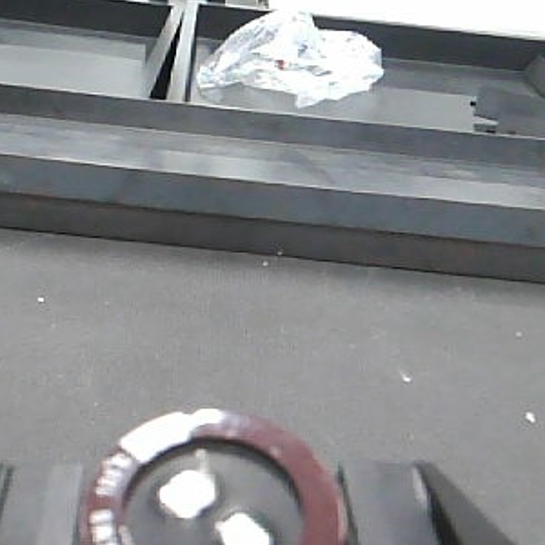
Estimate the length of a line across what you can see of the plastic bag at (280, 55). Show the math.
Physical size ≈ 27.1 cm
Opposite edges: (220, 45), (381, 74)
Size in the image = √((381 − 220)² + (74 − 45)²) = 164 px
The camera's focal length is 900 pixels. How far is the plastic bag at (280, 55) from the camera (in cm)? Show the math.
Distance from the camera = focal length × physical size / size in the image = 900 × 27.1 / 164 = 148.7 cm
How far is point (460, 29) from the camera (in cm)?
175.1
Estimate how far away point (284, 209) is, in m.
0.83
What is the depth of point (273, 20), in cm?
154.2
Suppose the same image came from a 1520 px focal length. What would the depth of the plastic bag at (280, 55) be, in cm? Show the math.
Distance from the camera = focal length × physical size / size in the image = 1520 × 27.1 / 164 = 251.2 cm
